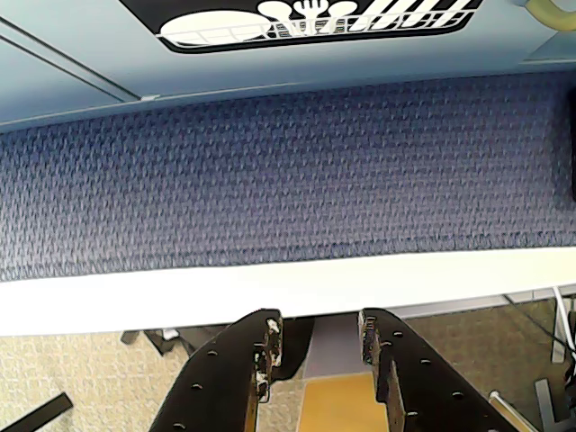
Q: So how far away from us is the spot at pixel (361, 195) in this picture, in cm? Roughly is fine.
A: Approximately 28cm.
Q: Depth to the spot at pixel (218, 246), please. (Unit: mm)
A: Approximately 282mm.
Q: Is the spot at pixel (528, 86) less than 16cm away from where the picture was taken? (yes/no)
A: No.
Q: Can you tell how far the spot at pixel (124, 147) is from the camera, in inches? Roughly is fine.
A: Approximately 11in.
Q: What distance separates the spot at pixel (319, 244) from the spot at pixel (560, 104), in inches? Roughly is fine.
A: Approximately 5in.
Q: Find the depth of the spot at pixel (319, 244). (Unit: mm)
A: Approximately 281mm.
